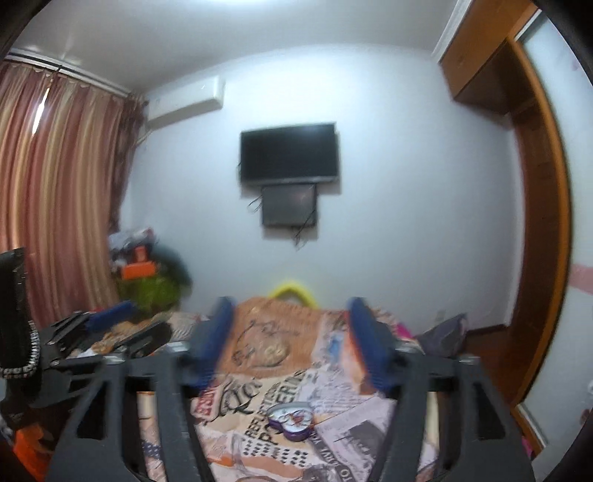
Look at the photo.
1. Please tell me the depth of the surface at column 345, row 200 as seen from the camera.
(A) 1.56 m
(B) 0.27 m
(C) 0.87 m
(D) 0.49 m
A
2. Please compute the straight-line distance between the surface at column 230, row 224 and the surface at column 308, row 378.
(A) 0.68 m
(B) 5.92 m
(C) 2.88 m
(D) 1.40 m
D
3. What's the depth of the surface at column 230, row 224 in this frame?
(A) 1.75 m
(B) 3.62 m
A
4. The surface at column 188, row 68 vs the surface at column 327, row 350: is the first one nearer the camera?
(A) Yes
(B) No
B
5. depth of the surface at column 449, row 225
(A) 0.73 m
(B) 1.41 m
B
6. What is the distance between the surface at column 327, row 350 and the surface at column 188, row 68, measured point to point?
(A) 9.80 m
(B) 4.97 m
(C) 1.28 m
(D) 2.52 m
D
7. Range to the surface at column 393, row 294?
(A) 0.76 m
(B) 3.18 m
(C) 1.56 m
(D) 0.37 m
C
8. the depth at the surface at column 308, row 378?
(A) 0.56 m
(B) 0.79 m
(C) 0.29 m
(D) 0.40 m
A
